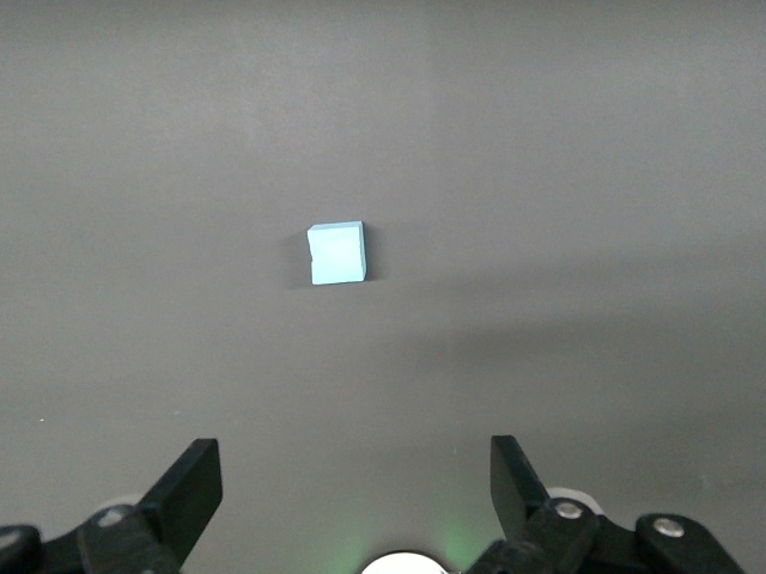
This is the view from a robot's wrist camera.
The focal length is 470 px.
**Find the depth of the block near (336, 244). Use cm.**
Around 51.7 cm.

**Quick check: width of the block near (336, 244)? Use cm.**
Best guess: 5.9 cm.

